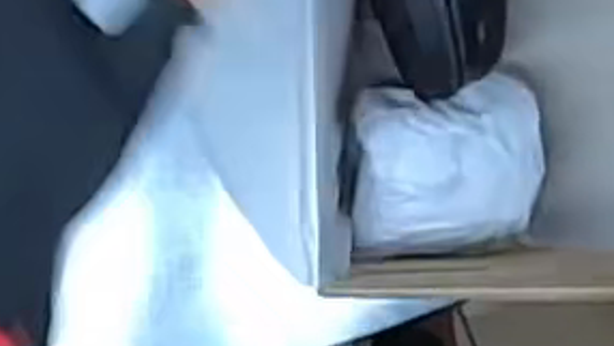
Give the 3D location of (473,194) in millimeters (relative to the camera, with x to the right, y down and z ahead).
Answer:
(67, 9, 516)

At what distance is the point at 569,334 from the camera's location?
54.91 inches

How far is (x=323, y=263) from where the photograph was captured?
0.472 metres

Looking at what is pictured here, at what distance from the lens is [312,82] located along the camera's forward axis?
1.532 feet

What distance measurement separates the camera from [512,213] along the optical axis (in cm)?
52.2

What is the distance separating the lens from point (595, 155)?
1.905 feet

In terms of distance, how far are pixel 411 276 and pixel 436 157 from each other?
5.2 centimetres

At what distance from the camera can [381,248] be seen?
0.520 metres

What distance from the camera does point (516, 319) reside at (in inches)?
54.74

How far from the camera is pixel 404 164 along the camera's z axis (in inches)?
19.83

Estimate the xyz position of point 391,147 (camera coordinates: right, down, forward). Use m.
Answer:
(0.034, -0.010, 0.506)

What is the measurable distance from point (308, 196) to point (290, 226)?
0.055 feet

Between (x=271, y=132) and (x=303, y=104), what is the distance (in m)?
0.032

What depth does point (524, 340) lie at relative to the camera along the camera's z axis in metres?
1.394

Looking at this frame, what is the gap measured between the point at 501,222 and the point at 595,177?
81 mm

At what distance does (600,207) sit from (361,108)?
0.127m

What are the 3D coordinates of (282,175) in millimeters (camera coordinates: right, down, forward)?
(-10, 1, 489)

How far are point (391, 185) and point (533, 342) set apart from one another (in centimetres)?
93.8
